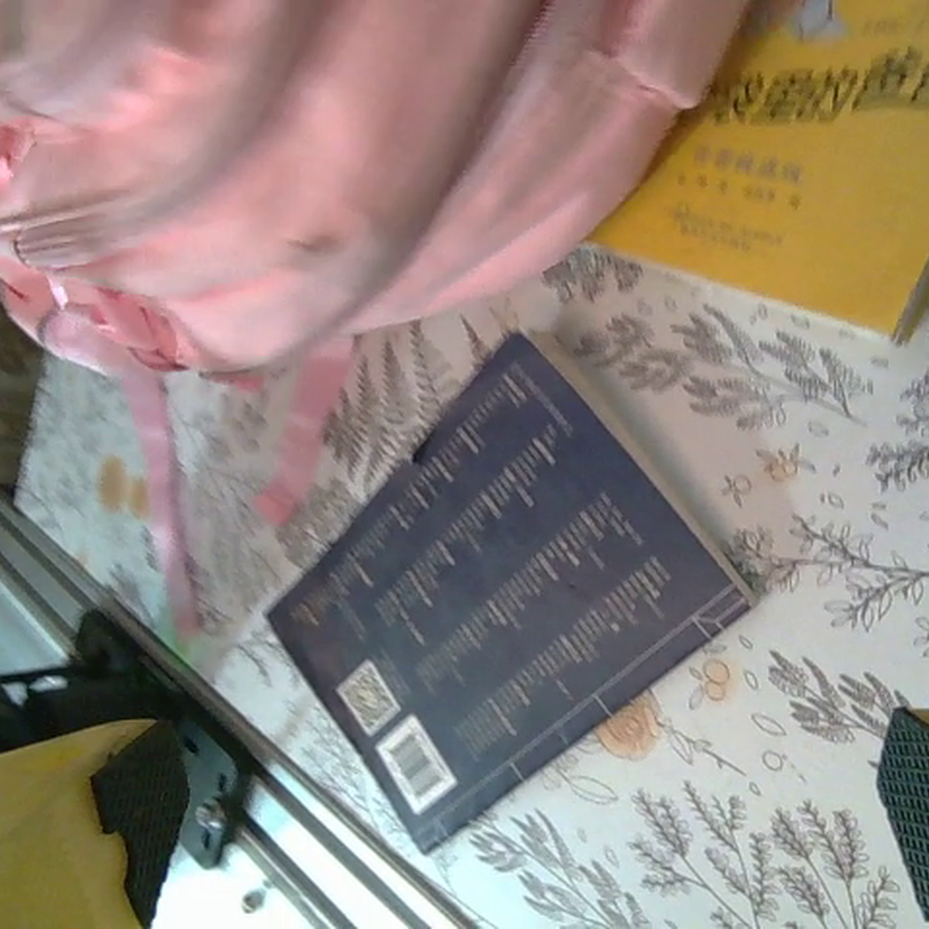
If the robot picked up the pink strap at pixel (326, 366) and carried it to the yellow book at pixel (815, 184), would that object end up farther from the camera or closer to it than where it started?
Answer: Closer
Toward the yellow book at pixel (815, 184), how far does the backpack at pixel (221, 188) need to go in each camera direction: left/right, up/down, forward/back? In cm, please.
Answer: 18.2 centimetres to the right, 0.2 centimetres up, 0.1 centimetres forward
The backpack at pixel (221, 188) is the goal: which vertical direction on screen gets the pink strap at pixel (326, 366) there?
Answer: Up
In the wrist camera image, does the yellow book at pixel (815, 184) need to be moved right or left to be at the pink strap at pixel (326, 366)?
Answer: Left
